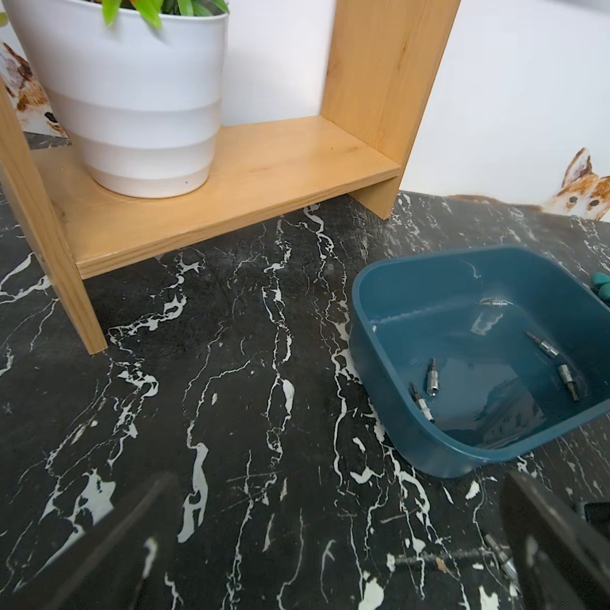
- Alignment to the white flowerpot, two components please: lateral and vertical. (in centimetres)
- 12.3 cm to the left, 10.5 cm up
- What is the forward (approach-axis) distance from the jaw tips to the white flowerpot, in centimetres?
- 16.8 cm
